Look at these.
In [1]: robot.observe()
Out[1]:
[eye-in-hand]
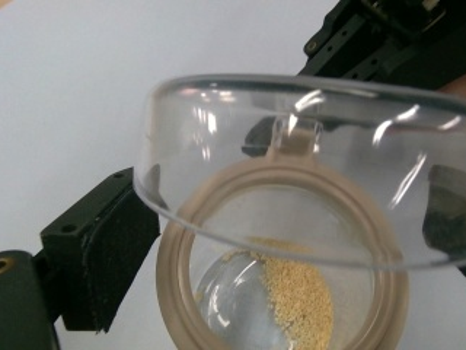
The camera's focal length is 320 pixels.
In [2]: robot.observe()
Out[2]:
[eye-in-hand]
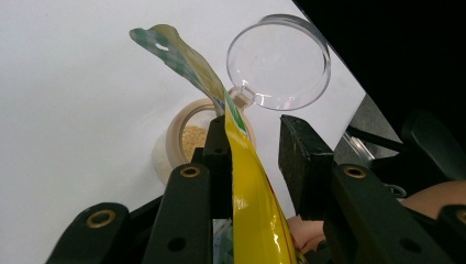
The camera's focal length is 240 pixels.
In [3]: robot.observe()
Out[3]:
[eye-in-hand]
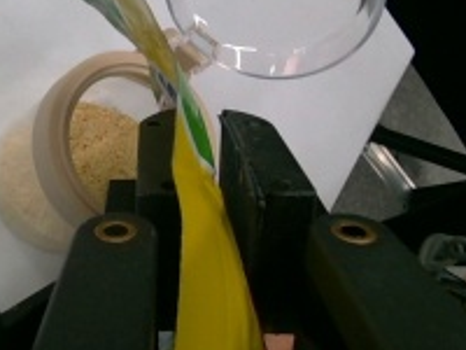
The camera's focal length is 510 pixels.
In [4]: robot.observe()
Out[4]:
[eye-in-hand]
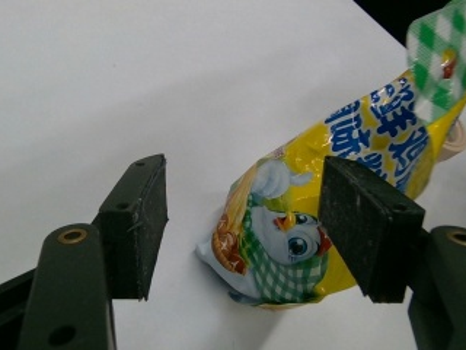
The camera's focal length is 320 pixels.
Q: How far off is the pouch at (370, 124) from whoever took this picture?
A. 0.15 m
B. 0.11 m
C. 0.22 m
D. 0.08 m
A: A. 0.15 m
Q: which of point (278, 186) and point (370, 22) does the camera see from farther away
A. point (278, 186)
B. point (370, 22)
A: B. point (370, 22)
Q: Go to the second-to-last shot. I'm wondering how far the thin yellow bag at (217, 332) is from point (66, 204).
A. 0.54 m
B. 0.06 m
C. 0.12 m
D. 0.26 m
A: C. 0.12 m
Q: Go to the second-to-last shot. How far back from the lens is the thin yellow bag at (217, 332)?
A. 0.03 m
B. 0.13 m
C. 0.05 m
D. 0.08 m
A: D. 0.08 m
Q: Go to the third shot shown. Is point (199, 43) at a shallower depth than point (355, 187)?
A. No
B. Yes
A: B. Yes
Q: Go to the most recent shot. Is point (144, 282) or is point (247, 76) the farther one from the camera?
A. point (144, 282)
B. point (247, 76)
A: B. point (247, 76)
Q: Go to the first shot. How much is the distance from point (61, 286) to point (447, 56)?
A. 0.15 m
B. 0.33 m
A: A. 0.15 m
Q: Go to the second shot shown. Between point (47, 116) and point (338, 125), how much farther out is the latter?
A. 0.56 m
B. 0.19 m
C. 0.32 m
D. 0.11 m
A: B. 0.19 m
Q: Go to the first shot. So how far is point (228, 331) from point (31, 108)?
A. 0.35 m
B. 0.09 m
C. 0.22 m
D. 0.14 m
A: C. 0.22 m
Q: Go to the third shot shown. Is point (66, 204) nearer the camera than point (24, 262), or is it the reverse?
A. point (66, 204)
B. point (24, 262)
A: A. point (66, 204)
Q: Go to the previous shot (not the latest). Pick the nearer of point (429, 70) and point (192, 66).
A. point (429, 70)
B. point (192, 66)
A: B. point (192, 66)
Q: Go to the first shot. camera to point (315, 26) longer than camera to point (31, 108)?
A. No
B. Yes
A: B. Yes
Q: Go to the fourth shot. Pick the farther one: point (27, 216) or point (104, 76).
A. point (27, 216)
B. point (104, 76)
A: B. point (104, 76)
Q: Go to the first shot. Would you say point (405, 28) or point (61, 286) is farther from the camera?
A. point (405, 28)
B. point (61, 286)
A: A. point (405, 28)
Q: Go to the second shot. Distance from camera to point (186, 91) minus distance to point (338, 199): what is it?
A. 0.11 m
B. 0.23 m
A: B. 0.23 m
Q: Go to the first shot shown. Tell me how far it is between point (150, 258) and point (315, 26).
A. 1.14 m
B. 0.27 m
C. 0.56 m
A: B. 0.27 m
